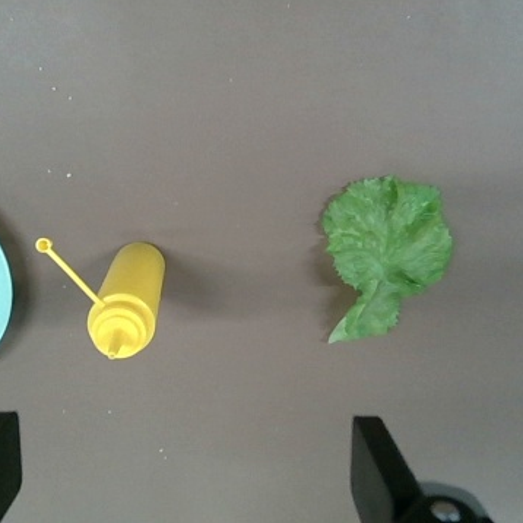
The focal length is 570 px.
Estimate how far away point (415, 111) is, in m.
0.50
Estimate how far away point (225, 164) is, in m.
0.51
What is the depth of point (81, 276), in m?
0.54
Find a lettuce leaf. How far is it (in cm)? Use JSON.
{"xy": [386, 247], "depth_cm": 51.5}
